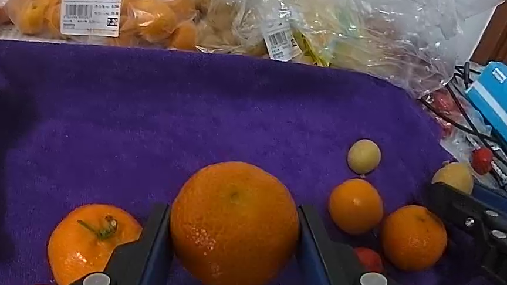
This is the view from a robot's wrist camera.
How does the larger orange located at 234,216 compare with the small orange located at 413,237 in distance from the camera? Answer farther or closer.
closer
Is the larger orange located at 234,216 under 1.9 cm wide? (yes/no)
No
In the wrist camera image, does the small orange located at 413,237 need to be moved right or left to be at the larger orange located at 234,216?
left
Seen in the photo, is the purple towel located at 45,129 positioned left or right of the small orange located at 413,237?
left
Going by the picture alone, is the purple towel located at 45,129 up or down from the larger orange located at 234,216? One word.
up
